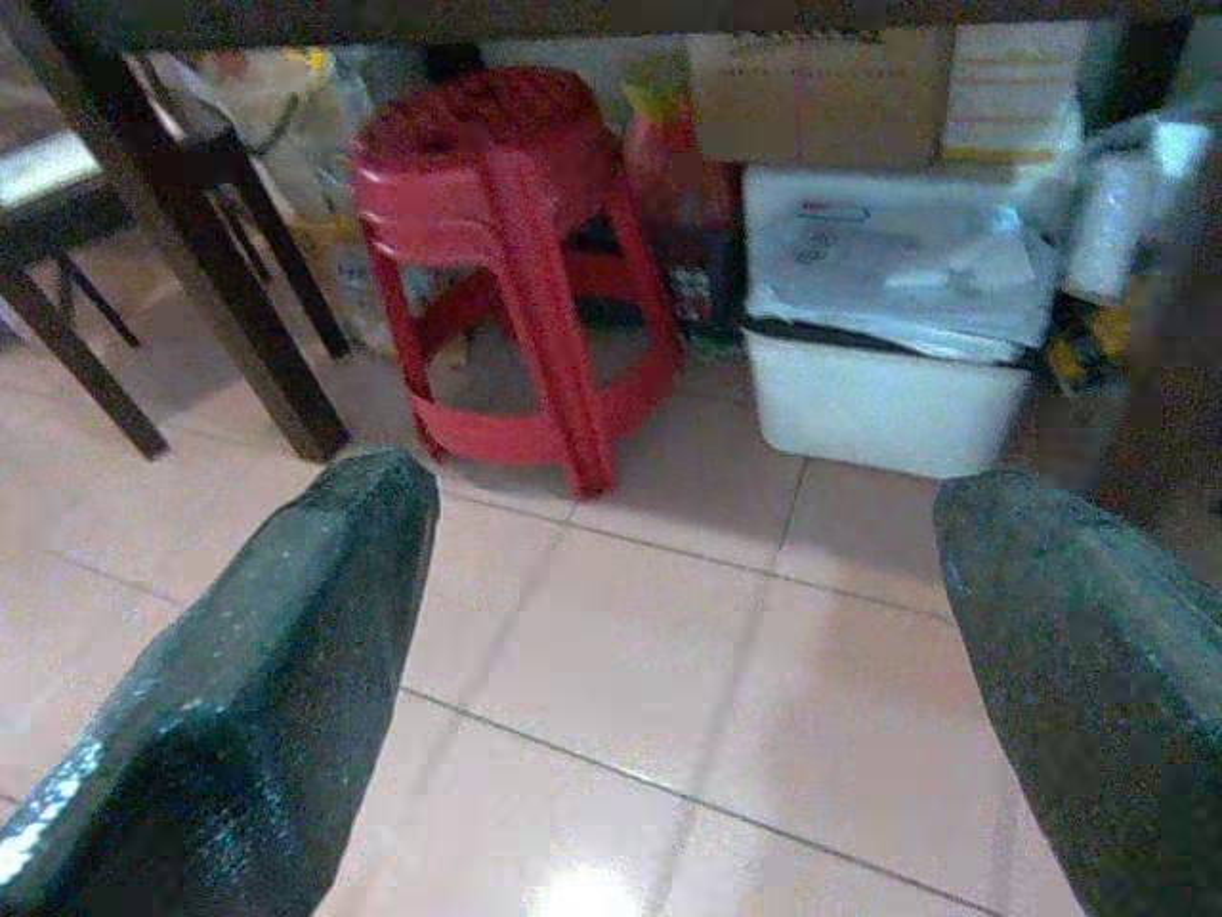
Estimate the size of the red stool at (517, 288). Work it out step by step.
True span ≈ 53.7 cm
Edge pixels: (453, 83), (583, 495)
Span in the image = √((583 − 453)² + (495 − 83)²) = 432 px
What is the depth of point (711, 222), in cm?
114.1
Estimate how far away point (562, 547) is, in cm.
101.1
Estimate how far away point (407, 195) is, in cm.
83.0
